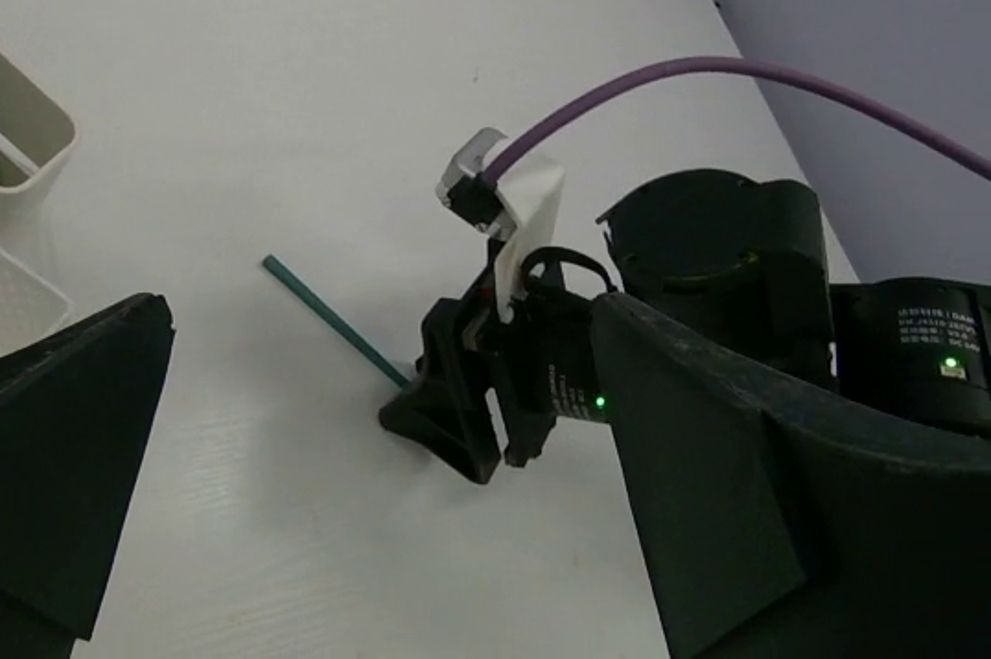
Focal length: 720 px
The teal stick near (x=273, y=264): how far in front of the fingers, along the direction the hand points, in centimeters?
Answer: 16.8cm.
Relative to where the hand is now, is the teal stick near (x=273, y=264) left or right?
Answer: Left.
